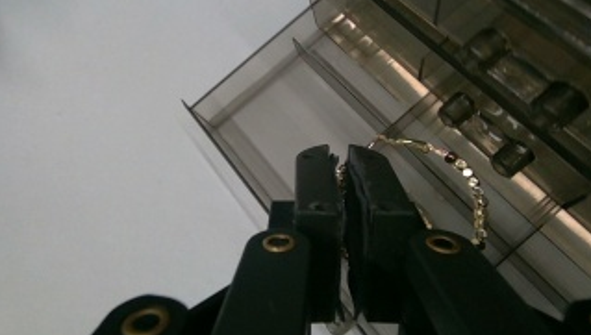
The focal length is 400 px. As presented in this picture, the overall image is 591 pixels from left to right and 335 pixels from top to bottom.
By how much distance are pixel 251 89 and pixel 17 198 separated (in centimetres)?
15.6

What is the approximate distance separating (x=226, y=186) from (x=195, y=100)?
5.8cm

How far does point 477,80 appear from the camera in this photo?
0.13 meters

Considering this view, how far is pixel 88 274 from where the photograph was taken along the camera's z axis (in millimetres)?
216

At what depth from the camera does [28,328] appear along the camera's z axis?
0.703 feet

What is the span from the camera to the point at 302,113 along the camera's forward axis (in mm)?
217

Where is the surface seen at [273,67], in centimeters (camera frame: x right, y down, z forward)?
(-1.3, -5.7, 22.9)

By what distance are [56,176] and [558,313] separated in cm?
26.6

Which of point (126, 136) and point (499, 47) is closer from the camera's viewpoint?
point (499, 47)

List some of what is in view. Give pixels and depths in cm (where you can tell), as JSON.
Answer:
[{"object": "gold chain", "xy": [462, 169]}, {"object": "open drawer", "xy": [275, 106], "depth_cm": 22.2}]

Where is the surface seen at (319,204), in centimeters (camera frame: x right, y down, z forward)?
(0.5, 0.7, 7.6)

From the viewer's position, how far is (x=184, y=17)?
25.7cm

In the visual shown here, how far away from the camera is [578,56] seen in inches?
3.74

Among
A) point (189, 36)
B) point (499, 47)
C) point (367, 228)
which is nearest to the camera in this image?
point (367, 228)

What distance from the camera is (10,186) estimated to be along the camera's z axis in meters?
0.25

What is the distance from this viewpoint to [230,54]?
0.24m

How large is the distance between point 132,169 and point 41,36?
13.9 cm

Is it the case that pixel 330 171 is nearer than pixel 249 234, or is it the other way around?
pixel 330 171
